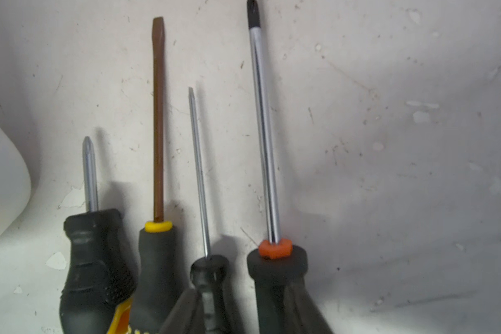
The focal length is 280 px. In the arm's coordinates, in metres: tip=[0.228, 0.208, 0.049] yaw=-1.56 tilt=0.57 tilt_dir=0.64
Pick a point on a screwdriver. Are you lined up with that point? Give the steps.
Screwdriver: pixel (99, 288)
Spot straight below the gripper: (256, 285)
Offset right in the picture ≈ -0.078 m
Offset up in the picture ≈ -0.013 m
Picture right, in the arm's axes = (cos(yaw), sin(yaw)) = (cos(-1.56), sin(-1.56)) = (0.011, -1.000)
Picture up, in the arm's axes = (-sin(yaw), cos(yaw)) = (1.000, 0.011)
Move = offset right · picture right + offset up · picture up = -0.078 · (0.011, -1.000) + (-0.013) · (1.000, 0.011) = (-0.014, 0.078) m
Goal = tip + move = (0.228, 0.208) + (-0.014, 0.078) = (0.214, 0.286) m
Distance to move = √((-0.014)² + 0.078²) = 0.079 m
Lined up (within 0.02 m)? 0.079 ≥ 0.02, so no
